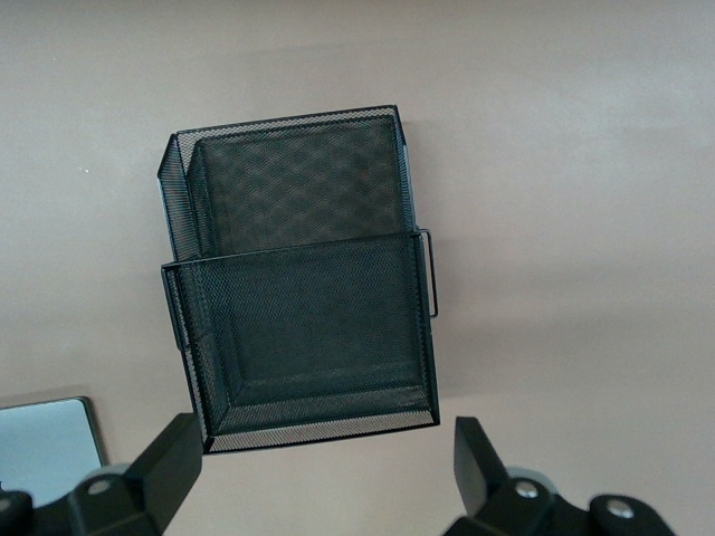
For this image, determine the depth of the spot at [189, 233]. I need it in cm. It's 47.2 centimeters away.
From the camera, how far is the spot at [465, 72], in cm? It's roughly 52.4 centimeters from the lens.
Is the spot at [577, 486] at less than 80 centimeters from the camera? Yep
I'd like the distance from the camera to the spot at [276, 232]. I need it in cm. It's 55.3 centimeters away.
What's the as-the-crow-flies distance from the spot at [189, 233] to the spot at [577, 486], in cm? I get 63.3 centimeters.
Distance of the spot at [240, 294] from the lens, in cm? The depth is 56.0 centimeters.
